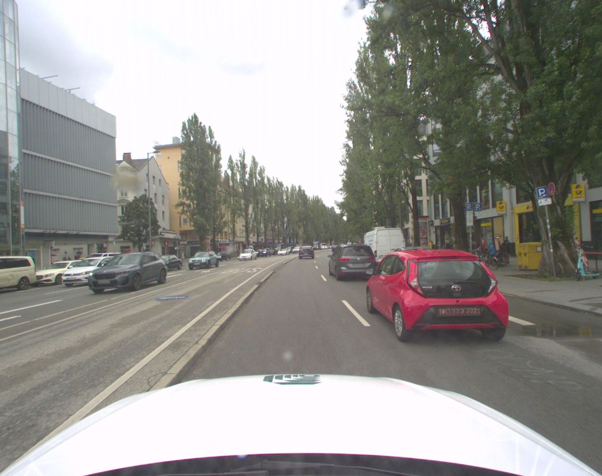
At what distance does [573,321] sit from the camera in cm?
667

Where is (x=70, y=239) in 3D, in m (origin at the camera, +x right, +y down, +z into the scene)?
(-27.21, 0.28, 39.37)

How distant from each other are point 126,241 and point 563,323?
6263cm

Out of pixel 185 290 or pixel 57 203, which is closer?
pixel 185 290

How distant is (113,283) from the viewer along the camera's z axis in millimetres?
13791

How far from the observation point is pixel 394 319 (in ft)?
19.1

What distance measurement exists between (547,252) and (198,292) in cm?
1314

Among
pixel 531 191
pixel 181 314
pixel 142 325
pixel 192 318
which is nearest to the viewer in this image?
pixel 142 325

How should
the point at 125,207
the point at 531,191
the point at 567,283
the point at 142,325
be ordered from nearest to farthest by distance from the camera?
the point at 142,325 → the point at 567,283 → the point at 531,191 → the point at 125,207

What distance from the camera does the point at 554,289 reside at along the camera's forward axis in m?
10.3

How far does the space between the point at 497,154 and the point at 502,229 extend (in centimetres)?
1772

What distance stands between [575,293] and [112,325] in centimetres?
1134

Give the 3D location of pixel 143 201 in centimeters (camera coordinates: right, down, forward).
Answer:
(-2641, -600, 5629)

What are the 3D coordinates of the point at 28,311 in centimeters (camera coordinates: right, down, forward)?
(-779, 207, 948)

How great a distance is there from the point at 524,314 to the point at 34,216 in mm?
42113

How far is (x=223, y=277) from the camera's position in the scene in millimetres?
16628

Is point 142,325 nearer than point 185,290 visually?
Yes

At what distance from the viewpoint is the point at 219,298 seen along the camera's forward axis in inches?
370

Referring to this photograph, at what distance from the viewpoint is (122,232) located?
5430 centimetres

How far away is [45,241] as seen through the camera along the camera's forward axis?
3708 cm

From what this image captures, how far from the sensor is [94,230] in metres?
42.0

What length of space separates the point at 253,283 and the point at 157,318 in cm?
672

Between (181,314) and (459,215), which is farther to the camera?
(459,215)
